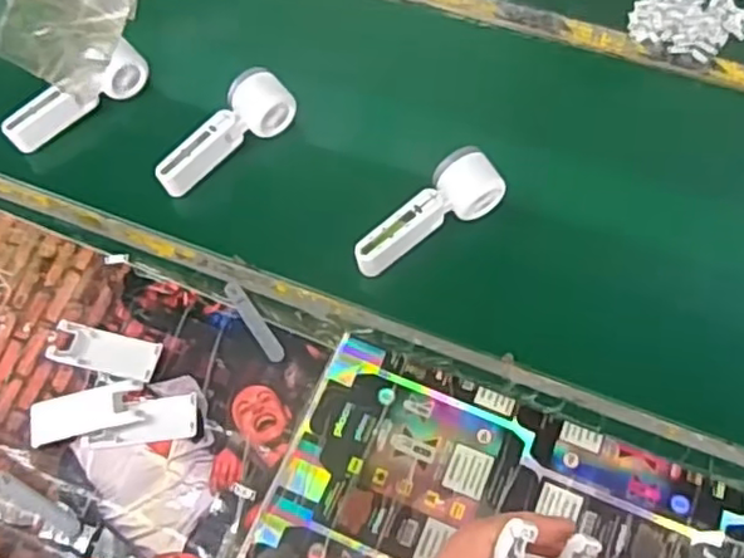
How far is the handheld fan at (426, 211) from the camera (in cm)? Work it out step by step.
Edge pixels: (357, 267), (493, 165)
True size ≈ 17.1 cm
Size in pixels = √((493 - 357)² + (267 - 165)²) = 170 px
Focal length ≈ 740 px
Depth = focal length · true size / size in pixels = 740 · 17.1 / 170 = 74.4 cm
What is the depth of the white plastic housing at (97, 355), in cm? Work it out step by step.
Edge pixels: (49, 339), (156, 366)
True size ≈ 10.5 cm
Size in pixels = √((156 - 49)² + (366 - 339)²) = 110 px
Depth = focal length · true size / size in pixels = 740 · 10.5 / 110 = 70.6 cm
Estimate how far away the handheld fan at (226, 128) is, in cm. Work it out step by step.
Edge pixels: (168, 195), (281, 82)
True size ≈ 17.3 cm
Size in pixels = √((281 - 168)² + (195 - 82)²) = 160 px
Depth = focal length · true size / size in pixels = 740 · 17.3 / 160 = 80.0 cm
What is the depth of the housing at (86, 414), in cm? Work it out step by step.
Edge pixels: (29, 416), (142, 386)
True size ≈ 10.7 cm
Size in pixels = √((142 - 29)² + (416 - 386)²) = 117 px
Depth = focal length · true size / size in pixels = 740 · 10.7 / 117 = 67.7 cm
